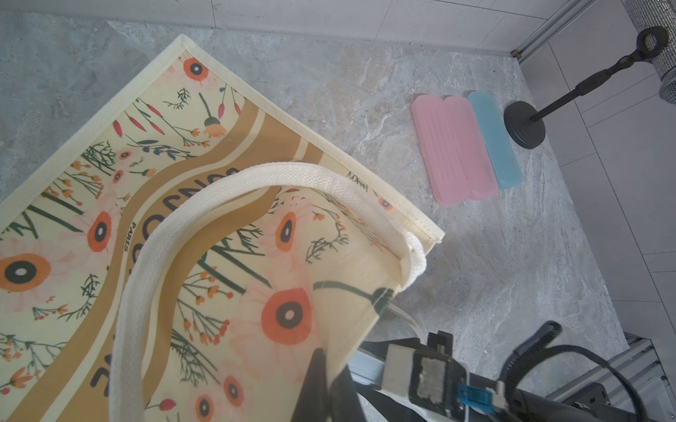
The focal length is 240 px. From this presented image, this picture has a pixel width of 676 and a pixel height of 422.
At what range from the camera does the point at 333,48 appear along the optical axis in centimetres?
45.8

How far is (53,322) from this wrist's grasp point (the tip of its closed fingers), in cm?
30.7

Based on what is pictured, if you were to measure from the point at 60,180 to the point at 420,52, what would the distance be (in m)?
0.65

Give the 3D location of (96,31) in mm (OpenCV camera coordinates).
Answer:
(-337, -260, 343)

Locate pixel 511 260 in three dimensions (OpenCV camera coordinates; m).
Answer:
(0.369, 0.074, 0.474)

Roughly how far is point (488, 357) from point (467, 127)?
1.408 feet

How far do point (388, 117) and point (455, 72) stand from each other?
0.24 metres

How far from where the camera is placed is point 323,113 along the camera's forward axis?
418 mm

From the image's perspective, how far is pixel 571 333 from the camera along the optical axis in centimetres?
47.7

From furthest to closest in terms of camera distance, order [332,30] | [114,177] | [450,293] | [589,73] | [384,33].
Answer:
[589,73], [384,33], [332,30], [450,293], [114,177]

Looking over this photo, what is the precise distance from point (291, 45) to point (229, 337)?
468mm

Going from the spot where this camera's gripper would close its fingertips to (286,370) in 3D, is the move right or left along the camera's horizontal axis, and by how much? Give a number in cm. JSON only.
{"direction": "left", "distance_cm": 2.1}

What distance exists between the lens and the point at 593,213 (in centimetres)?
56.8

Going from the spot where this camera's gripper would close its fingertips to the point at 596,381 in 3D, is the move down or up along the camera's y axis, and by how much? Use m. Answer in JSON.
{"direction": "down", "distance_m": 0.245}

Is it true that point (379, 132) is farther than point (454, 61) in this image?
No

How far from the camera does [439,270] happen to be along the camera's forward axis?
1.372ft

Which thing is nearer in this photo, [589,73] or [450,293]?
[450,293]

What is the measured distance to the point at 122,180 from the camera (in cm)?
27.2

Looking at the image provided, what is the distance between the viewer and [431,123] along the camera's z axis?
19.17 inches

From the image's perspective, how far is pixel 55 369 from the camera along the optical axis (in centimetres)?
21.7

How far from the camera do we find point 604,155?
54.5 centimetres

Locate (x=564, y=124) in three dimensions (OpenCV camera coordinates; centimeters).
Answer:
(60.0, -23.1, 59.7)

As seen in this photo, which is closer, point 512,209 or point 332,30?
point 332,30

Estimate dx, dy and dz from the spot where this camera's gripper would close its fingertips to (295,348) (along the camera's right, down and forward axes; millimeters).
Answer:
(-17, 10, 23)

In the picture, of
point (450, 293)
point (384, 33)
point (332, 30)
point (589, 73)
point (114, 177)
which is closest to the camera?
point (114, 177)

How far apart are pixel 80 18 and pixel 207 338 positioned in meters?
0.49

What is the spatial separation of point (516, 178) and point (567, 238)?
0.18 meters
